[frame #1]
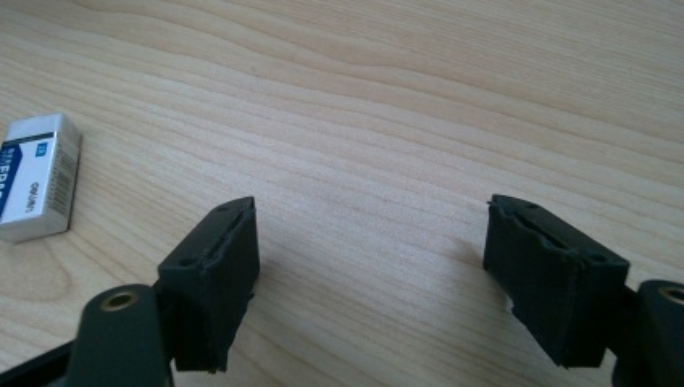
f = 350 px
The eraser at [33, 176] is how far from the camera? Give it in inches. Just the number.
4.2
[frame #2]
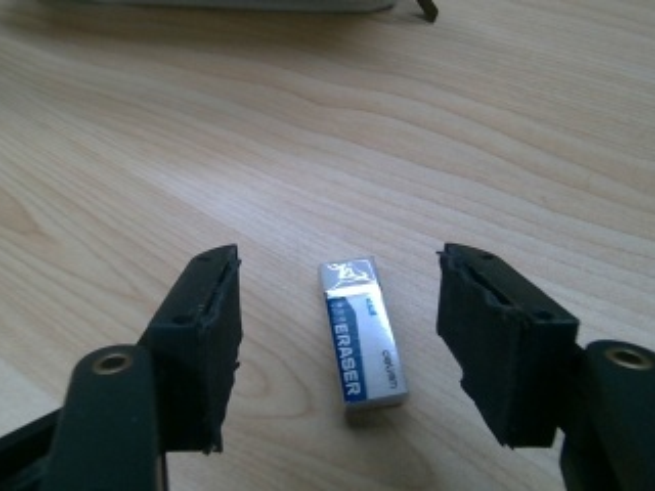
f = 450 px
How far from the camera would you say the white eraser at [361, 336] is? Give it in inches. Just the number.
4.9
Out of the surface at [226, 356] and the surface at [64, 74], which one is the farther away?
surface at [64, 74]
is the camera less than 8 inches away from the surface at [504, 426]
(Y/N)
Y
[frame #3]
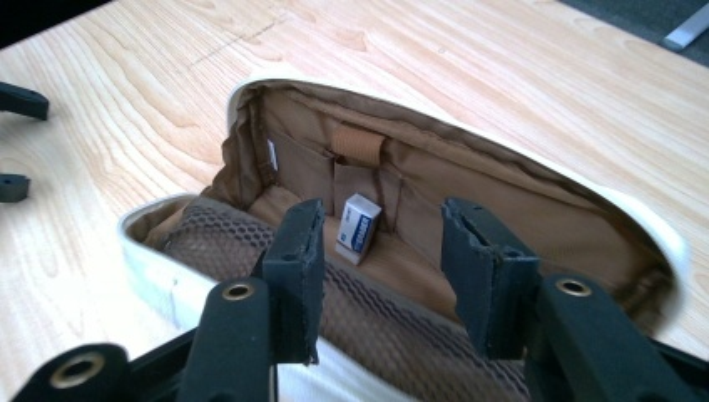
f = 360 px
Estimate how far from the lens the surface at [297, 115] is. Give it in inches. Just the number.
7.1
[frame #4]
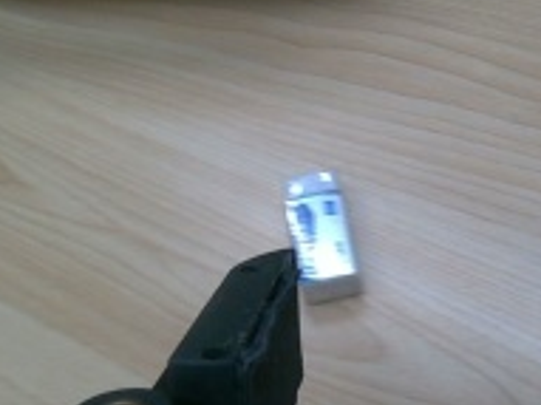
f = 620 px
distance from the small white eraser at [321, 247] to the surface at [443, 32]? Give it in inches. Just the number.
4.8
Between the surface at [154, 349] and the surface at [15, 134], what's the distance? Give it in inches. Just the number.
4.8
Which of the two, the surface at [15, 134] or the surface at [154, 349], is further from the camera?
surface at [15, 134]
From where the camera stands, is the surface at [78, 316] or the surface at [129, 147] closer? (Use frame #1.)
surface at [78, 316]
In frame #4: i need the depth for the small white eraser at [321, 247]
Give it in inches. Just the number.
7.2
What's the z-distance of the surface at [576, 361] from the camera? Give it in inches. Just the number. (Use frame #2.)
2.8
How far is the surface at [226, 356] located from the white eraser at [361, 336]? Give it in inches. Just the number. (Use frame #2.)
2.0
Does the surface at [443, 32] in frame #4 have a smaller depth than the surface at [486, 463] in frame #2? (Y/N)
N
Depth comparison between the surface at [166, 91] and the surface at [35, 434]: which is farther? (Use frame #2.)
surface at [166, 91]
